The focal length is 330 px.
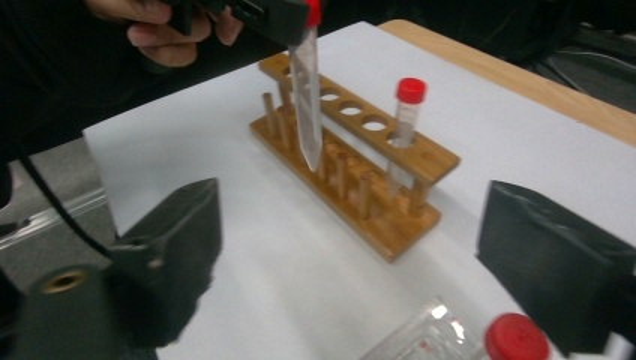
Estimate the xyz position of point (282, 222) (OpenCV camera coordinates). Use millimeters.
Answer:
(-34, 43, 322)

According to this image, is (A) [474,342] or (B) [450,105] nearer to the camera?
(A) [474,342]

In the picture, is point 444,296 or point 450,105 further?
point 450,105

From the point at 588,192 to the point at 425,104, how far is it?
204 millimetres

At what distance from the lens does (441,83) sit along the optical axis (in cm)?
46.3

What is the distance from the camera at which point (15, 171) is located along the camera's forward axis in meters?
1.37

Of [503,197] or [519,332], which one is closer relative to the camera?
[503,197]

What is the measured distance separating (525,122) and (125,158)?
493 mm

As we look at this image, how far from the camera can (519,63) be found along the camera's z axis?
1.51 m

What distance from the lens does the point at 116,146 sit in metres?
0.42

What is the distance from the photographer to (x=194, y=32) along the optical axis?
21.3 centimetres

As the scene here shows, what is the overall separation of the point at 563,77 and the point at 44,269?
7.253ft

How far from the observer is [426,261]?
0.932 ft

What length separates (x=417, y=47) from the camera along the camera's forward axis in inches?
22.64

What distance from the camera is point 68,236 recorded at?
1140mm

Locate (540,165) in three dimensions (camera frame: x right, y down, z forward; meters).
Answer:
(0.240, -0.015, 0.348)

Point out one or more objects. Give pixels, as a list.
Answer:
- wooden rack (353, 150)

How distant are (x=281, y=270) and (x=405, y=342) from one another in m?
0.14
